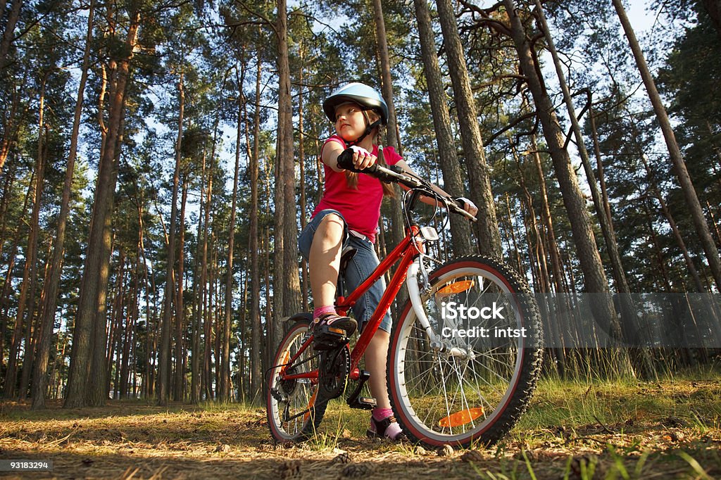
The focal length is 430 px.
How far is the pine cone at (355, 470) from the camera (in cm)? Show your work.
Opposite edges: (340, 471), (371, 471)
True span ≈ 10.6 cm
Span in the image = 371 − 340 = 31 px
Depth = focal length × true span ÷ span in the image = 430 × 10.6 ÷ 31 = 147.0 cm
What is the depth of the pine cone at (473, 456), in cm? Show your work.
Opposite edges: (460, 458), (483, 456)
True span ≈ 7.9 cm
Span in the image = √((483 − 460)² + (458 − 456)²) = 23 px
Depth = focal length × true span ÷ span in the image = 430 × 7.9 ÷ 23 = 147.7 cm
